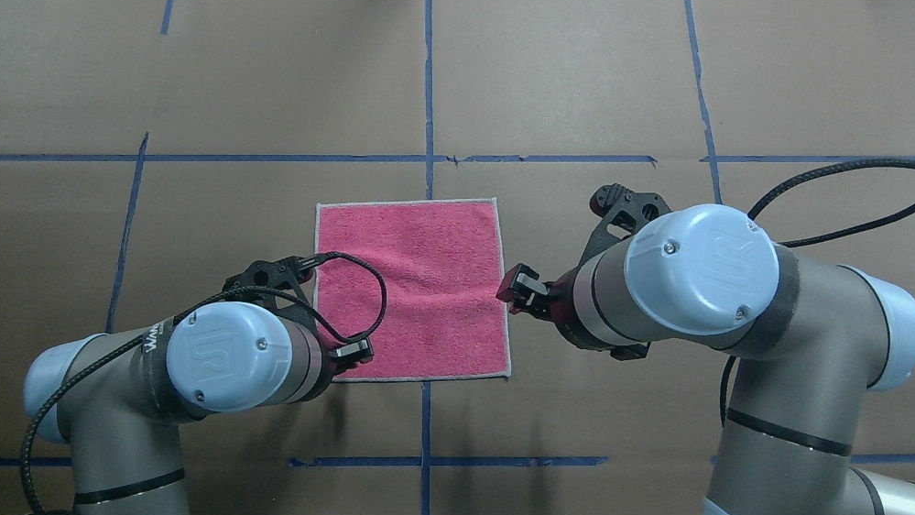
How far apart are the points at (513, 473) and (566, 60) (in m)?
0.590
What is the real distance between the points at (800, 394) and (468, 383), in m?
0.447
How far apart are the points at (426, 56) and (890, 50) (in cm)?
70.7
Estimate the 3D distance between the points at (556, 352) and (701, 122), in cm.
40.6
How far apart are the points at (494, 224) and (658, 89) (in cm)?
32.8
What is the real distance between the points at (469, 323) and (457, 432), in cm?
13.4
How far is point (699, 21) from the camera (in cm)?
98.2
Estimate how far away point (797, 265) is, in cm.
40.1
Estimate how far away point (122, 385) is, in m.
0.462
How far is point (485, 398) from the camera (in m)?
0.786
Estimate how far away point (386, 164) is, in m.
0.892
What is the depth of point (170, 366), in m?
0.447
